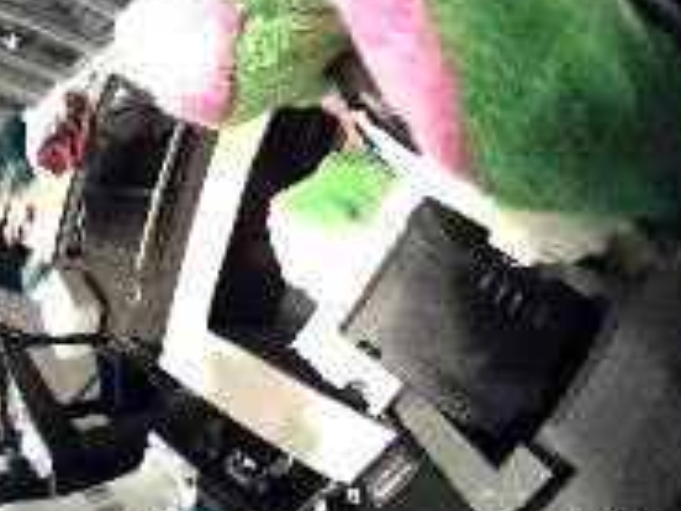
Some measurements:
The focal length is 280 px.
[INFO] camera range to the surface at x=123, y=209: 1.68 m.
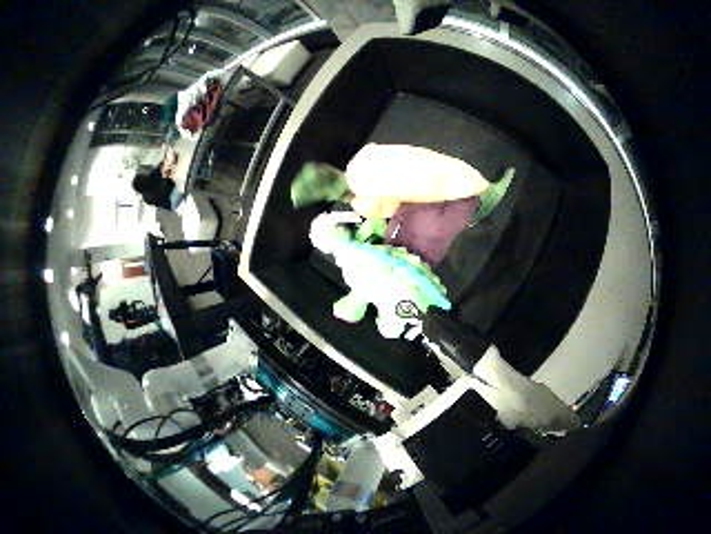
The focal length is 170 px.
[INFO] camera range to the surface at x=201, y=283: 1.08 m.
